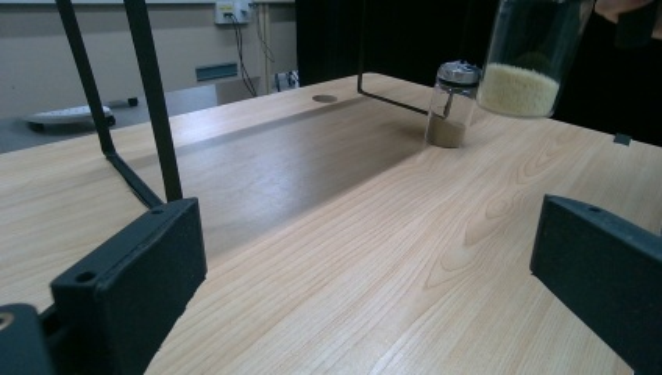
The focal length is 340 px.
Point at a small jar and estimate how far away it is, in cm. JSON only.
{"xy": [458, 74], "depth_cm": 45.7}
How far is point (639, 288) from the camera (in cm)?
6.9
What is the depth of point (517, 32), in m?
0.247
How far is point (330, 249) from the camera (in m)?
0.313
